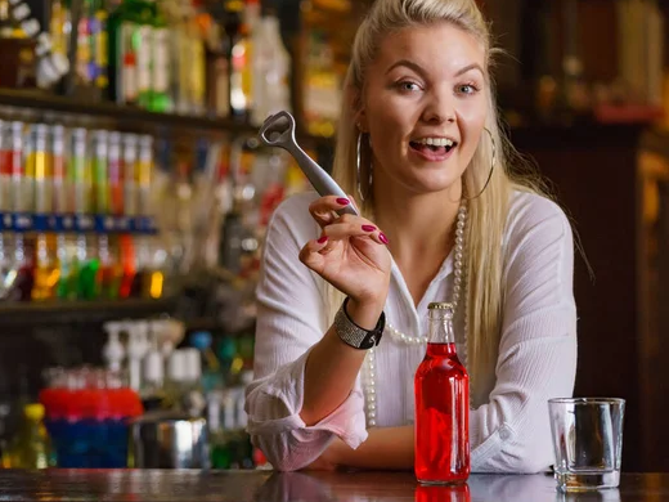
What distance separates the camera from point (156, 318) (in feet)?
12.8

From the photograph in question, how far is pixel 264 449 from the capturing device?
6.39 ft

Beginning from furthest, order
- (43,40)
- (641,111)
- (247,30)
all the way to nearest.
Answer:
(641,111) > (247,30) > (43,40)

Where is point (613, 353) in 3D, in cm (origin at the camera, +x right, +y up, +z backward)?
(105, -39, -519)

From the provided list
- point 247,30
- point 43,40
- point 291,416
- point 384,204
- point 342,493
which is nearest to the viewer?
point 342,493

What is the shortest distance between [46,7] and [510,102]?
3.71 meters

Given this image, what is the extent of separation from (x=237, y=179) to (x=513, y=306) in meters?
2.30

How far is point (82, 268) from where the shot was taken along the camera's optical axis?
3575 millimetres

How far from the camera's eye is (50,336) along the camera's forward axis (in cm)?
371

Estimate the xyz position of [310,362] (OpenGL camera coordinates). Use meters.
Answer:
(-0.03, -0.15, -1.89)

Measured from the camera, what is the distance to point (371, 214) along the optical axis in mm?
2272

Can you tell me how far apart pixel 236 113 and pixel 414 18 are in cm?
205

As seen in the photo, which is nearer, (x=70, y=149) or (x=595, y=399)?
(x=595, y=399)

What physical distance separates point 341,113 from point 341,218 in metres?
0.60

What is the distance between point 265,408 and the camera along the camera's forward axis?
6.38 feet

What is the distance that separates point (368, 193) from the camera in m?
2.31

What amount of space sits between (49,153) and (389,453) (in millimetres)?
1789

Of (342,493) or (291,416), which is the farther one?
(291,416)

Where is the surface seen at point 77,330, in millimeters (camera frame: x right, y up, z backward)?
(-712, -220, -3804)

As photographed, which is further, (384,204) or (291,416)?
(384,204)

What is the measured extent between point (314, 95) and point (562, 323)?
9.37 ft

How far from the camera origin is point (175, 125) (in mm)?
3825

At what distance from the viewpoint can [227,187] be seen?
14.0 feet
